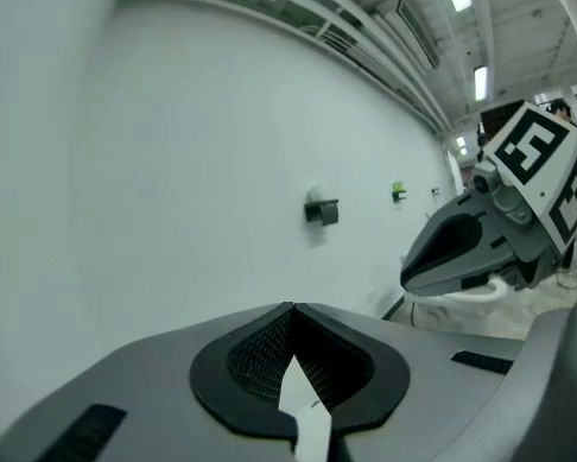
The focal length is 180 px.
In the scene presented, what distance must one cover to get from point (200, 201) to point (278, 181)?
0.39m

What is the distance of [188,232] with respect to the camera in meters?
0.64

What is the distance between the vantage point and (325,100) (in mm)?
1115

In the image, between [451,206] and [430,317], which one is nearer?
[451,206]

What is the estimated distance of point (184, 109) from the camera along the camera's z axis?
0.61m

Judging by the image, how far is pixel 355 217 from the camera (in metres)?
1.21

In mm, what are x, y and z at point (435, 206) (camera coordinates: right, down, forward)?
(2547, -391, 2585)

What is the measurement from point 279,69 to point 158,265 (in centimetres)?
127.7

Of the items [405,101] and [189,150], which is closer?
[189,150]

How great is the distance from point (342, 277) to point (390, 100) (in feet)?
8.01

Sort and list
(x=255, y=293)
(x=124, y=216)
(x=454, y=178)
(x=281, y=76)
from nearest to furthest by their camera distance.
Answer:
(x=124, y=216) < (x=255, y=293) < (x=281, y=76) < (x=454, y=178)

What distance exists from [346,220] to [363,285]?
507 mm

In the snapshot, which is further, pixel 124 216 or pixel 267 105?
pixel 267 105

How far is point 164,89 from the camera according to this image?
1.808 ft

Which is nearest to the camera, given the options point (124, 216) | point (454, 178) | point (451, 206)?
point (451, 206)

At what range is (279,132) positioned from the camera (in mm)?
882

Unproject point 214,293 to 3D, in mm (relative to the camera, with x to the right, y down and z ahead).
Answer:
(-298, 258, 683)

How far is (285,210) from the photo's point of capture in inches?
34.94

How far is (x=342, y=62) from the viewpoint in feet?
4.32

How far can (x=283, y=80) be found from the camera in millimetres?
906

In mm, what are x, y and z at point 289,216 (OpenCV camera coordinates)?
(3, -72, 899)

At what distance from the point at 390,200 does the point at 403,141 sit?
3.582 feet

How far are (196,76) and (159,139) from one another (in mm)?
387
